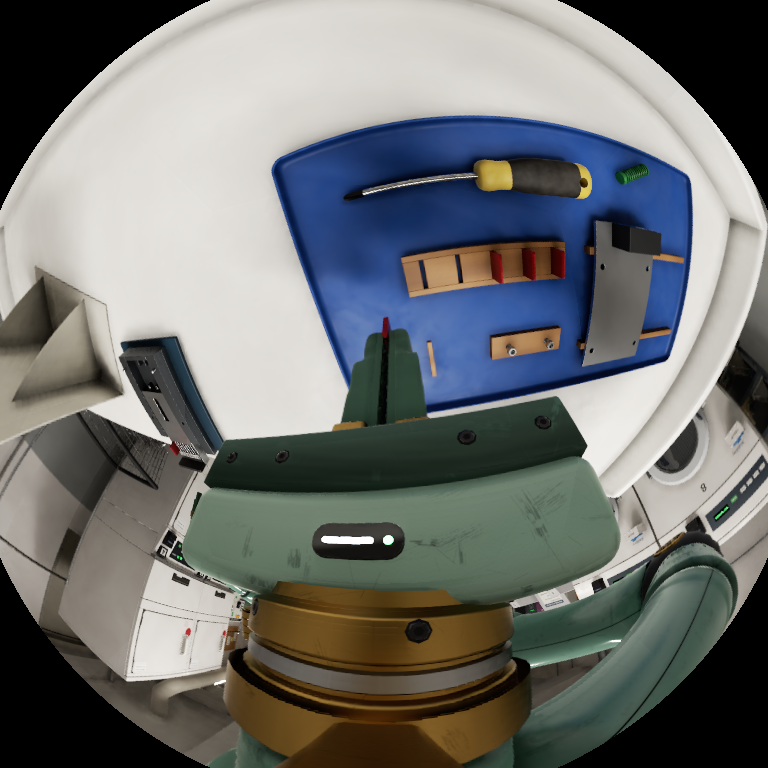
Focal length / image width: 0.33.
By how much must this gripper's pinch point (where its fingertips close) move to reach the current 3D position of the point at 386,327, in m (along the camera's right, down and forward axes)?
(-0.002, -0.009, -0.010)

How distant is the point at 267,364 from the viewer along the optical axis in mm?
262

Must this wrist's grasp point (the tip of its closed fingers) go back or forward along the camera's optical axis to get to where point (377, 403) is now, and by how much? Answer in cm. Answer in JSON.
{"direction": "back", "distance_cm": 5.4}

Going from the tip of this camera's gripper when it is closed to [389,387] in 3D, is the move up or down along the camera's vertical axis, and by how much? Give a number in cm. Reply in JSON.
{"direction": "down", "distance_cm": 2.5}

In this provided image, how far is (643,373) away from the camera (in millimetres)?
245

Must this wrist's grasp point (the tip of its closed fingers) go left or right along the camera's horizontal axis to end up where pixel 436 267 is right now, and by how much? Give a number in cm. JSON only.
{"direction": "right", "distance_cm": 3.8}

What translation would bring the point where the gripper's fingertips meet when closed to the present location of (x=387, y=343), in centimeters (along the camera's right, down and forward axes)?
(-0.2, 0.1, -1.5)

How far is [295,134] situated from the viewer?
12.5 cm

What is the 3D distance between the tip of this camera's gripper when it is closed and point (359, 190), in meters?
0.124

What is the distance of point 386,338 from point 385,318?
0.023m

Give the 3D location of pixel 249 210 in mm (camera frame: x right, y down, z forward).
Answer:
(-118, -152, 164)

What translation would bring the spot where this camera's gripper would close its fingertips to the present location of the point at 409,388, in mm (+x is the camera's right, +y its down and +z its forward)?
(6, 25, -53)

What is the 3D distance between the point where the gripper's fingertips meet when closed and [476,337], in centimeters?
11.9

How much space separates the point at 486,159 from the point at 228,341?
0.306 m

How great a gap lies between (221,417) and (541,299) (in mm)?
427

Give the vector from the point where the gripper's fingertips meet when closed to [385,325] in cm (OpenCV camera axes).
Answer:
(-0.3, -1.0, -0.8)

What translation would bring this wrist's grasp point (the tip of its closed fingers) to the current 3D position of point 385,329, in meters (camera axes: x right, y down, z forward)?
(-0.003, -0.007, -0.012)

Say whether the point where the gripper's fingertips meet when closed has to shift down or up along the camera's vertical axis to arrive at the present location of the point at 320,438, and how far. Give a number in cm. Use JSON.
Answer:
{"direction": "down", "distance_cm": 3.9}

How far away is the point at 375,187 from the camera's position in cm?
14.8

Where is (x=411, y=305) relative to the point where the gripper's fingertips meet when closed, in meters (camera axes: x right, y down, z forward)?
(0.021, -0.046, 0.064)
